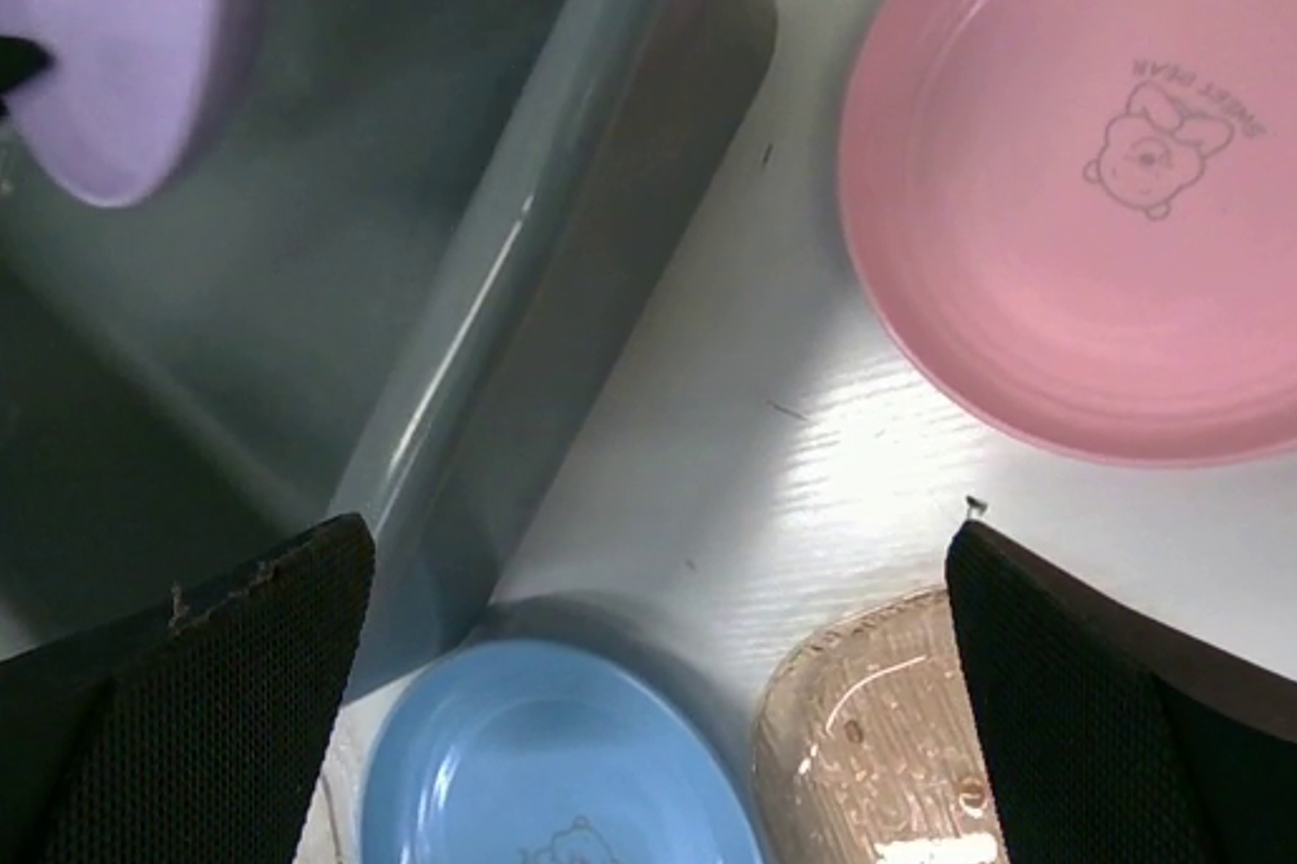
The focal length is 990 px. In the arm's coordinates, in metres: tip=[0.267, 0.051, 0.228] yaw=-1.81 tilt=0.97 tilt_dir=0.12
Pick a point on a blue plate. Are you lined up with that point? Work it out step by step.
Blue plate: at (557, 845)
Where the gripper would land if lowered vertically: (972, 474)
Offset right in the image ≈ -0.170 m
Offset up in the image ≈ -0.160 m
Image right, in the arm's axes = (cos(yaw), sin(yaw)) = (cos(-1.81), sin(-1.81)) = (-0.237, -0.972)
Image up, in the arm's axes = (-sin(yaw), cos(yaw)) = (0.972, -0.237)
Move = offset right × image right + offset up × image up = -0.170 × (-0.237, -0.972) + (-0.160) × (0.972, -0.237) = (-0.115, 0.203) m
Target = tip + move = (0.267, 0.051) + (-0.115, 0.203) = (0.152, 0.254) m
Length of the move = √((-0.115)² + 0.203²) = 0.233 m
Lined up (within 0.02 m)? 0.233 ≥ 0.02, so no
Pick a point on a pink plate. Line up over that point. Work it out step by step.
Pink plate: at (1162, 129)
Where the gripper would land if lowered vertically: (972, 474)
Offset right in the image ≈ 0.061 m
Offset up in the image ≈ 0.110 m
Image right, in the arm's axes = (cos(yaw), sin(yaw)) = (cos(-1.81), sin(-1.81)) = (-0.237, -0.972)
Image up, in the arm's axes = (-sin(yaw), cos(yaw)) = (0.972, -0.237)
Move = offset right × image right + offset up × image up = 0.061 × (-0.237, -0.972) + 0.110 × (0.972, -0.237) = (0.092, -0.085) m
Target = tip + move = (0.267, 0.051) + (0.092, -0.085) = (0.359, -0.034) m
Length of the move = √(0.092² + (-0.085)²) = 0.125 m
Lined up before moving (within 0.02 m)? 0.125 ≥ 0.02, so no
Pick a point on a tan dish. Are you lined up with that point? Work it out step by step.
Tan dish: at (865, 759)
Where the gripper would land if lowered vertically: (972, 474)
Offset right in the image ≈ -0.038 m
Offset up in the image ≈ -0.103 m
Image right, in the arm's axes = (cos(yaw), sin(yaw)) = (cos(-1.81), sin(-1.81)) = (-0.237, -0.972)
Image up, in the arm's axes = (-sin(yaw), cos(yaw)) = (0.972, -0.237)
Move = offset right × image right + offset up × image up = -0.038 × (-0.237, -0.972) + (-0.103) × (0.972, -0.237) = (-0.091, 0.061) m
Target = tip + move = (0.267, 0.051) + (-0.091, 0.061) = (0.176, 0.112) m
Length of the move = √((-0.091)² + 0.061²) = 0.110 m
Lined up (within 0.02 m)? 0.110 ≥ 0.02, so no
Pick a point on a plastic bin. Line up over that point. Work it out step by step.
Plastic bin: at (373, 316)
Where the gripper would land if lowered vertically: (972, 474)
Offset right in the image ≈ -0.268 m
Offset up in the image ≈ 0.066 m
Image right, in the arm's axes = (cos(yaw), sin(yaw)) = (cos(-1.81), sin(-1.81)) = (-0.237, -0.972)
Image up, in the arm's axes = (-sin(yaw), cos(yaw)) = (0.972, -0.237)
Move = offset right × image right + offset up × image up = -0.268 × (-0.237, -0.972) + 0.066 × (0.972, -0.237) = (0.128, 0.245) m
Target = tip + move = (0.267, 0.051) + (0.128, 0.245) = (0.395, 0.296) m
Length of the move = √(0.128² + 0.245²) = 0.276 m
Lined up before moving (within 0.02 m)? 0.276 ≥ 0.02, so no
